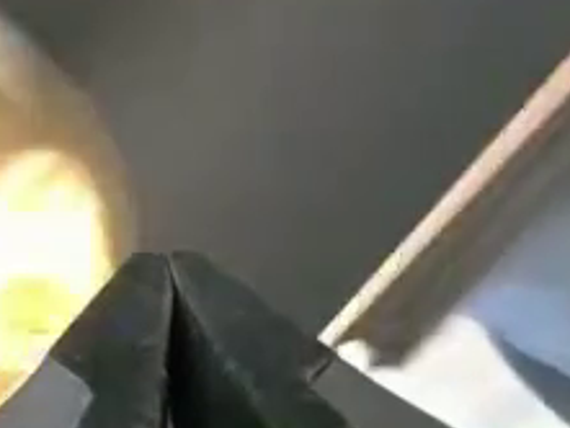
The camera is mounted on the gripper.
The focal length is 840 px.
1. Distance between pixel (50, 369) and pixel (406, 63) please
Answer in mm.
Approx. 132 mm.
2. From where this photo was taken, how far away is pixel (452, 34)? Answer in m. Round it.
Approx. 0.19 m.
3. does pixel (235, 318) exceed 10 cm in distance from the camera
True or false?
False.
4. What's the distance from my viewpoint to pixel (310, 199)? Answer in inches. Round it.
Approx. 7 in.
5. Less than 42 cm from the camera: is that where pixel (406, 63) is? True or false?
True.
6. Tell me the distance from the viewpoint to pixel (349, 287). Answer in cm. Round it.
Approx. 21 cm.
